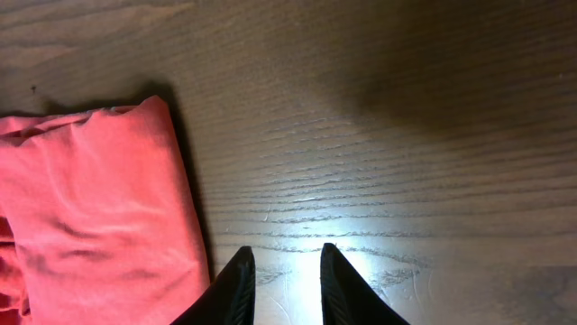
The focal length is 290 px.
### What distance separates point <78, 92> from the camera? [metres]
about 0.223 m

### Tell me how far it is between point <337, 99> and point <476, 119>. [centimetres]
about 7.1 cm

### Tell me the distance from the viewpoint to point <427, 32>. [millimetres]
about 148 mm

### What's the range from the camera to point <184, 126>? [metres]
about 0.199 m

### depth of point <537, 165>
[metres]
about 0.142 m

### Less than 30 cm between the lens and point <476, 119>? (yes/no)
yes

